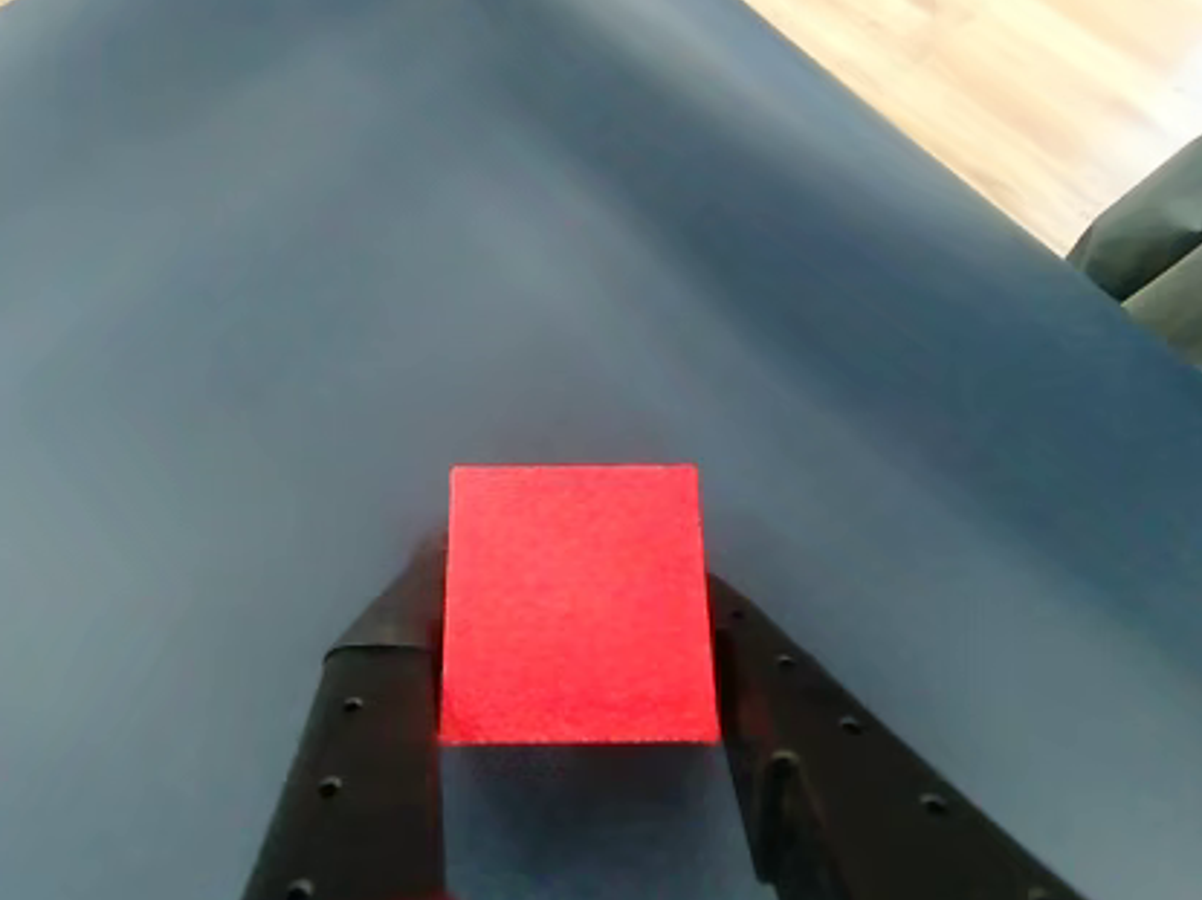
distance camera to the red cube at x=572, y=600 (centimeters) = 11
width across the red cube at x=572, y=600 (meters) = 0.04
